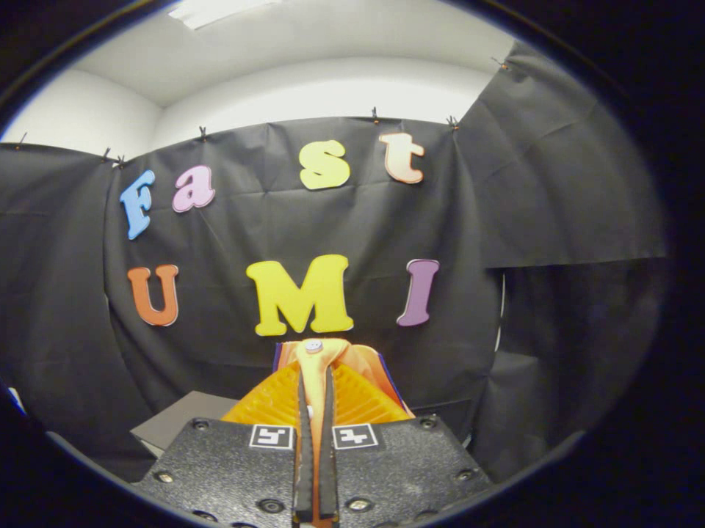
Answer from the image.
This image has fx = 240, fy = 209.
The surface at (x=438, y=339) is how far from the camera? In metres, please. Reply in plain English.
Maybe 0.842 m.
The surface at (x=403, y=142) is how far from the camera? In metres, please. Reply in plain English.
Maybe 0.796 m.
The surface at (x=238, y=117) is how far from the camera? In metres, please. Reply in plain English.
Maybe 0.949 m.
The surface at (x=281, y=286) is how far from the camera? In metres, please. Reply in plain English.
Maybe 0.746 m.
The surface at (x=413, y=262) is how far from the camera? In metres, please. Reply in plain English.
Maybe 0.808 m.
